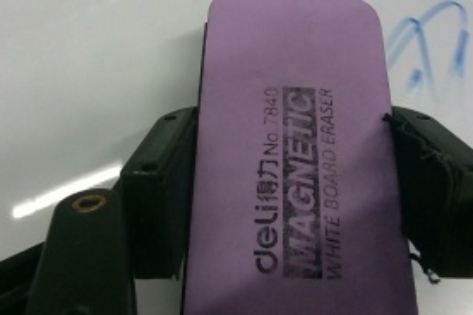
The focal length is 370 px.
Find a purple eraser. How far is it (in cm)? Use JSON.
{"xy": [299, 264], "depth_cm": 7.6}
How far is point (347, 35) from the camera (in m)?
0.098
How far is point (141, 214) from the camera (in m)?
0.068
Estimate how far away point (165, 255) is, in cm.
7.1
